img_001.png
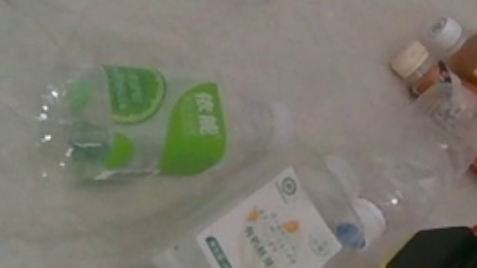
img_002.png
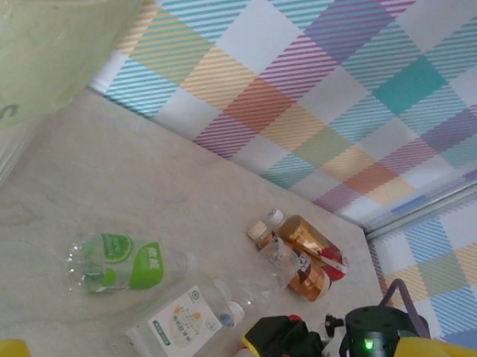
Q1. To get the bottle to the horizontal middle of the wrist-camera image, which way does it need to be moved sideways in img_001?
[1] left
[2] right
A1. 2

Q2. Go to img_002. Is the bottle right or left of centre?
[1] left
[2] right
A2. 1

